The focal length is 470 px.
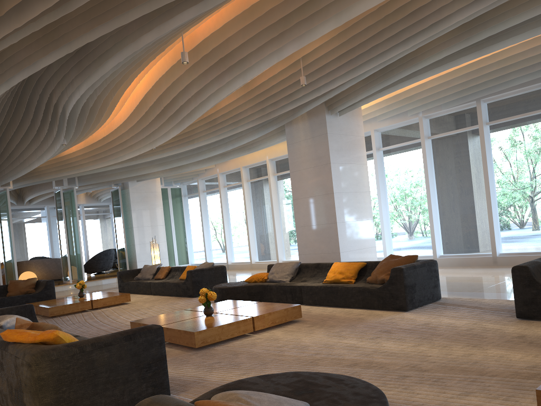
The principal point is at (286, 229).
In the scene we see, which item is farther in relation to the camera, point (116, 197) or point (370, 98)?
point (116, 197)

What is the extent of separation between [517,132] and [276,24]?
19.9 ft

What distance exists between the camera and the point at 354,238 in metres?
10.1

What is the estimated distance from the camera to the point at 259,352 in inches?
186

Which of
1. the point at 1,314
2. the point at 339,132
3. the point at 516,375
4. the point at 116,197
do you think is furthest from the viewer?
the point at 116,197

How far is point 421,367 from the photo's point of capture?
371 cm

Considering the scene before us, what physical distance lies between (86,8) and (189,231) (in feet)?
47.2

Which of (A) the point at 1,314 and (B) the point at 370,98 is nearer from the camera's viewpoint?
(A) the point at 1,314

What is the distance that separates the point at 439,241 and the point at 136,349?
8.88 m

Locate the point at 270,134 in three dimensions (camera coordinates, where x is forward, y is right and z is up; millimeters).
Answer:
(12012, -409, 2448)

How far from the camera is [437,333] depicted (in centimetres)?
474

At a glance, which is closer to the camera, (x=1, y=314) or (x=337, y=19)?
(x=337, y=19)

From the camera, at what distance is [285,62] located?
7843 mm

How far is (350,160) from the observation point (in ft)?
33.4

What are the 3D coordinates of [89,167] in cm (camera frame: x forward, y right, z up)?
(1338, -563, 178)

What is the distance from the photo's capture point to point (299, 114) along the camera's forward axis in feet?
31.3

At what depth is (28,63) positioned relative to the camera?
19.2 ft

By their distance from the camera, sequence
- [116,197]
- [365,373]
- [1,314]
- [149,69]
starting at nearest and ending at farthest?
1. [365,373]
2. [1,314]
3. [149,69]
4. [116,197]

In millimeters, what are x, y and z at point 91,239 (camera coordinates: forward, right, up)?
(23297, -9726, -481)

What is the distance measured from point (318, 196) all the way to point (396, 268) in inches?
170

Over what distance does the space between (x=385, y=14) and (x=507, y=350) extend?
14.4 ft

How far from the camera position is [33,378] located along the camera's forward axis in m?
3.01

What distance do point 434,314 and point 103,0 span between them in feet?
16.6
